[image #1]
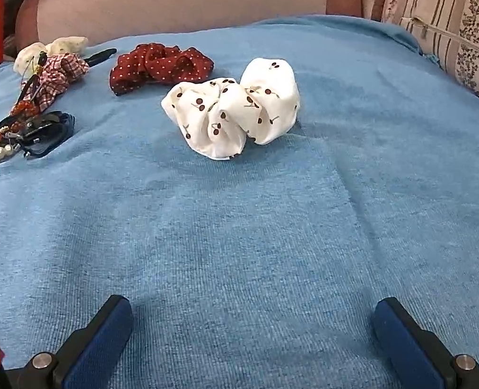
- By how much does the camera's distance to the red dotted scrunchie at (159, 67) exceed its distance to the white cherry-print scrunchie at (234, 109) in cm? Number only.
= 9.3
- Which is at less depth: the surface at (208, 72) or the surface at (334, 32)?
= surface at (208, 72)
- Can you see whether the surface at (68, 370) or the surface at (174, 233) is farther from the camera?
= surface at (174, 233)
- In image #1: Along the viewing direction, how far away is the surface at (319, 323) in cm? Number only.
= 10.4
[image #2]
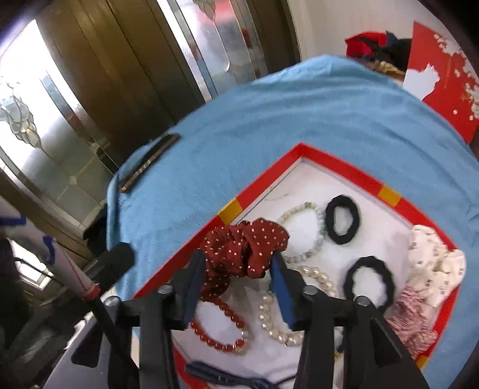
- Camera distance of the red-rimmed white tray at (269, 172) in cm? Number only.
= 19.6
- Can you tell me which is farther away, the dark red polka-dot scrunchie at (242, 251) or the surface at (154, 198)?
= surface at (154, 198)
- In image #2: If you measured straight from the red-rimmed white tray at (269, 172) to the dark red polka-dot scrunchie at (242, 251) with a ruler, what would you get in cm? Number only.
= 10.8
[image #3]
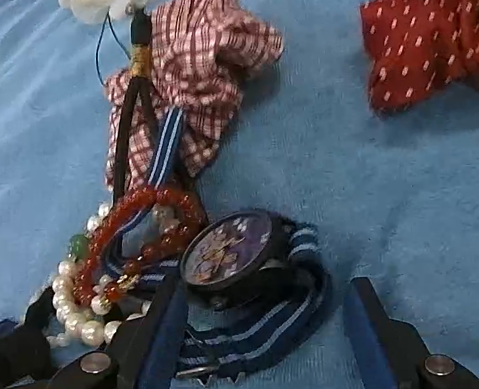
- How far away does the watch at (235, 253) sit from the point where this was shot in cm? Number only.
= 12.9
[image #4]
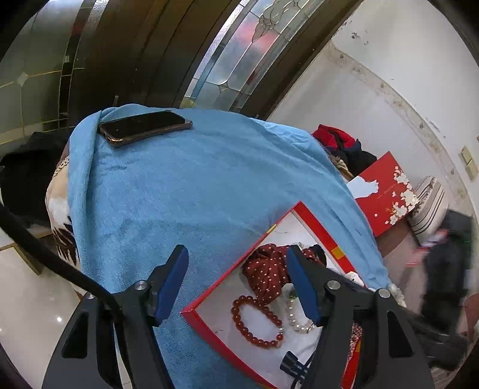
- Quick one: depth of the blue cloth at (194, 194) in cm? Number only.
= 22.3
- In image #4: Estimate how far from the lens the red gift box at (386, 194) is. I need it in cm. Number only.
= 50.0
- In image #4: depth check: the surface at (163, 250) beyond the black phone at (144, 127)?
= No
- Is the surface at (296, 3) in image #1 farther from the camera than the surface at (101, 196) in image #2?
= No
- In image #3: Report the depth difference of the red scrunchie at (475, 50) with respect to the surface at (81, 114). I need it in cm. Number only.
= -10.5
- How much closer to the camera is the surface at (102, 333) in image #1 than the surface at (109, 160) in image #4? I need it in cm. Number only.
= 11.2
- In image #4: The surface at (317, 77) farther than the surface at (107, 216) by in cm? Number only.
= 69.0
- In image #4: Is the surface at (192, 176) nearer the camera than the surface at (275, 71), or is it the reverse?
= surface at (192, 176)
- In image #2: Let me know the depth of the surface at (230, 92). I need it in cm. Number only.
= 38.5
